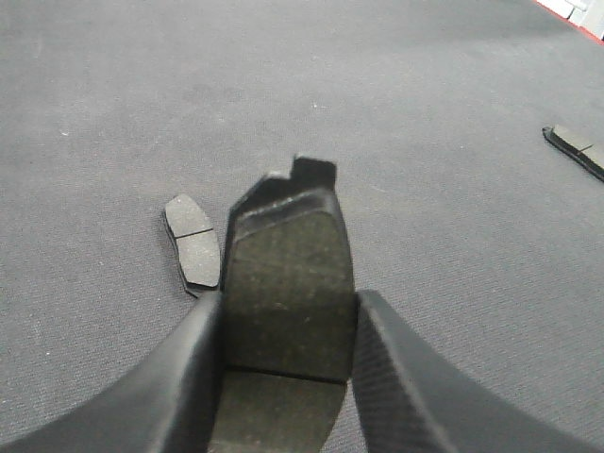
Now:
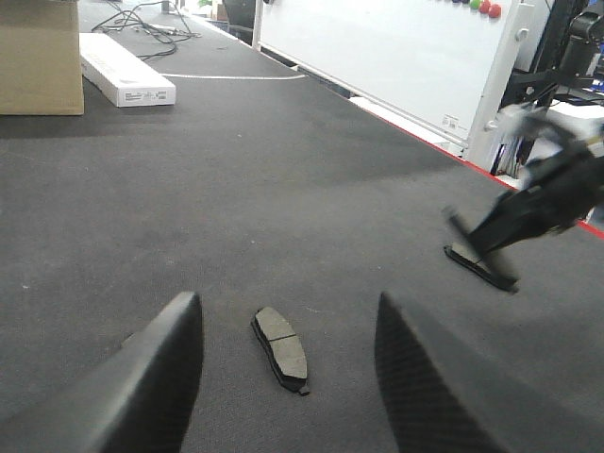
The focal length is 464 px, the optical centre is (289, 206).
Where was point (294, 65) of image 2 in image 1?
out of view
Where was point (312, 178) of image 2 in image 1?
[390, 35]
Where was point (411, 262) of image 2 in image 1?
[500, 144]
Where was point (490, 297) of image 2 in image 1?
[592, 192]
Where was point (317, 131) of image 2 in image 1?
out of view
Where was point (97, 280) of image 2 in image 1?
[141, 134]
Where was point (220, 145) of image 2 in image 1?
out of view
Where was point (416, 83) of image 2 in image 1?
out of view
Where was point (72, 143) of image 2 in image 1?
out of view
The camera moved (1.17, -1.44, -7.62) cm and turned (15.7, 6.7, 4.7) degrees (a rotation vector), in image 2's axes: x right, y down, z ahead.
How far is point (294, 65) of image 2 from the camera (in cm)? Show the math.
In image 1: out of view, so can't triangulate
Estimated depth: about 181.3 cm
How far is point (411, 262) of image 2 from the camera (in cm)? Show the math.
In image 1: (500, 144)
Lens distortion: small
Without the rotation = (500, 144) rotated by (-15.7, -6.7, -4.7) degrees = (436, 258)
Shift in x = 436 - 411 = 25 px
Pixels from centre = 436 - 289 = 147 px
Depth = (focal length * move right - pixels from centre * move ahead) / shift = (464 * 1.17 - 147 * (-7.62)) / 25 = (542.88 - (-1120.14)) / 25 = 1663.02 / 25 = 66.5 cm
